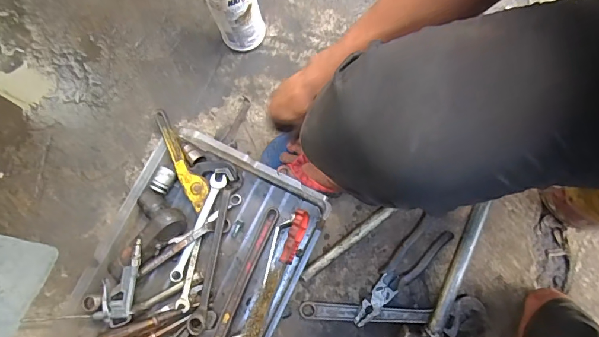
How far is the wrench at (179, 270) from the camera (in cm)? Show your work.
Edges: (221, 173), (175, 282)
True size parallel to the image plane ≈ 20.7 cm
Size in pixels = √((221 − 175)² + (282 − 173)²) = 118 px
Focal length ≈ 400 px
Depth = focal length × true size ÷ size in pixels = 400 × 20.7 ÷ 118 = 70.2 cm
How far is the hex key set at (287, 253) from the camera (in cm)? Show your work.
Edges: (304, 210), (263, 287)
True size parallel to the image plane ≈ 15.2 cm
Size in pixels = √((304 − 263)² + (287 − 210)²) = 87 px
Depth = focal length × true size ÷ size in pixels = 400 × 15.2 ÷ 87 = 69.9 cm
